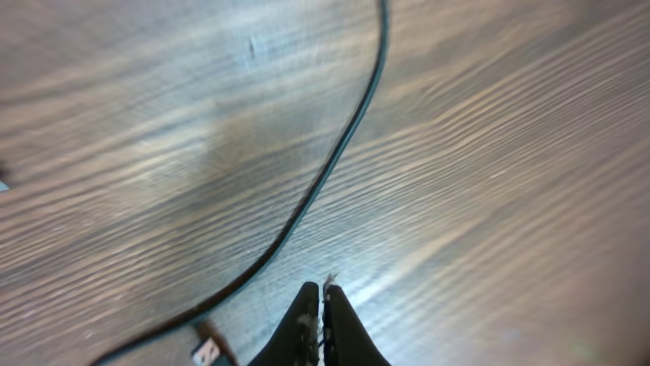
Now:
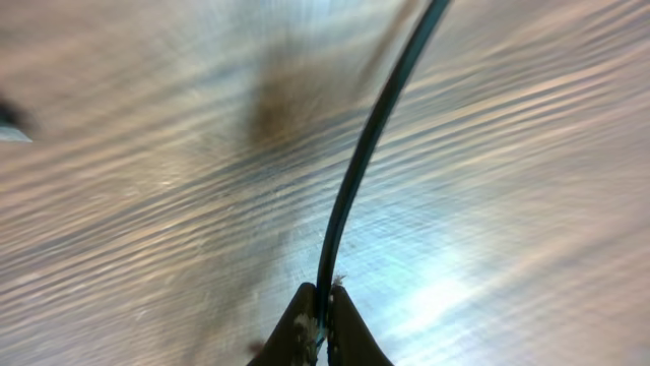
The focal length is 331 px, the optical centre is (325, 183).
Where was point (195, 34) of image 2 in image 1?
[145, 100]
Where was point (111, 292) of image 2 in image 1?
[65, 313]
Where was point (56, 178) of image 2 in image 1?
[22, 214]
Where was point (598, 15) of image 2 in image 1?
[430, 85]
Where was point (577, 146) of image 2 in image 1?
[434, 173]
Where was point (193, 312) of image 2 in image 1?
[141, 327]
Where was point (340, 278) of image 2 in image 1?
[267, 286]
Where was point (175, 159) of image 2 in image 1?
[127, 194]
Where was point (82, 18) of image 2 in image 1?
[56, 90]
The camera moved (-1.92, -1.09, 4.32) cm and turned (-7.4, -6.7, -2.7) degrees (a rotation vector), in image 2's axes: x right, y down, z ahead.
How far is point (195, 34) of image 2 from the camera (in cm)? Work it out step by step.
In image 1: (145, 100)
Lens distortion: small
Without the rotation = (145, 100) rotated by (7.4, 6.7, 2.7) degrees = (191, 51)
Shift in y = 51 − 34 = 17 px
Pixels from centre = 51 − 183 = -132 px
Depth = (focal length × move down − pixels from centre × move ahead) / shift = (331 × (-1.09) − (-132) × 4.32) / 17 = (-360.79 − (-570.24)) / 17 = 209.45 / 17 = 12.3 cm
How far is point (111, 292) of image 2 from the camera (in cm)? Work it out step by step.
In image 1: (65, 313)
Lens distortion: small
Without the rotation = (65, 313) rotated by (7.4, 6.7, 2.7) degrees = (126, 248)
Shift in y = 248 − 292 = -44 px
Pixels from centre = 248 − 183 = 65 px
Depth = (focal length × move down − pixels from centre × move ahead) / shift = (331 × (-1.09) − 65 × 4.32) / (-44) = (-360.79 − 280.8) / (-44) = -641.59 / (-44) = 14.6 cm
